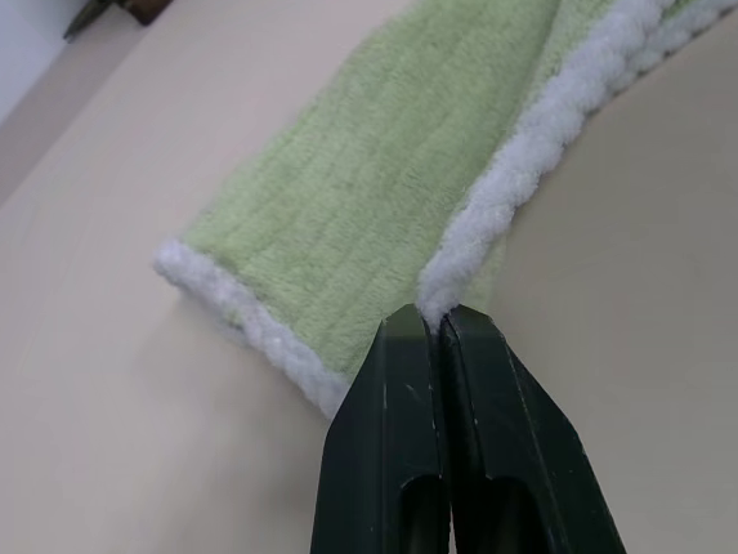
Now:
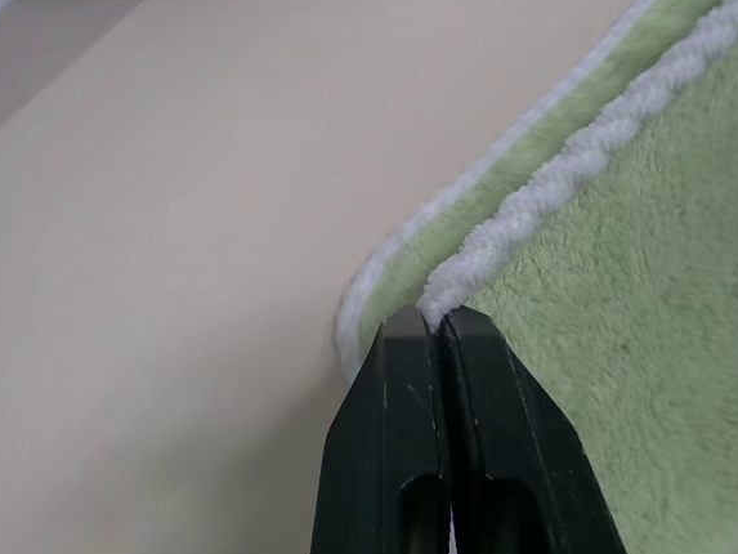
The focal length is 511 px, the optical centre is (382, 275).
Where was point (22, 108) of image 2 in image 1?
[59, 137]
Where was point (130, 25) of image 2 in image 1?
[139, 53]
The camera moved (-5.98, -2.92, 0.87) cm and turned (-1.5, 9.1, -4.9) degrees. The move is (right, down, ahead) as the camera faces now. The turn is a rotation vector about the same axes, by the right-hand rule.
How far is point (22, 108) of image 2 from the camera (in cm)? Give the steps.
Match in image 1: (59, 137)
Lens distortion: small
Corrected for the turn = (59, 137) rotated by (1.5, -9.1, 4.9) degrees = (-56, 70)
Disparity in x = -56 - 22 = -78 px
Pixels from centre = -56 - 382 = -438 px
Depth = (focal length × move right - pixels from centre × move ahead) / disparity = (511 × (-5.98) - (-438) × 0.87) / (-78) = (-3055.78 - (-381.06)) / (-78) = -2674.72 / (-78) = 34.3 cm
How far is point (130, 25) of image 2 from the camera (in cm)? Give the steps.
Match in image 1: (139, 53)
Lens distortion: small
Corrected for the turn = (139, 53) rotated by (1.5, -9.1, 4.9) degrees = (50, -11)
Disparity in x = 50 - 130 = -80 px
Pixels from centre = 50 - 382 = -332 px
Depth = (focal length × move right - pixels from centre × move ahead) / disparity = (511 × (-5.98) - (-332) × 0.87) / (-80) = (-3055.78 - (-288.84)) / (-80) = -2766.94 / (-80) = 34.6 cm
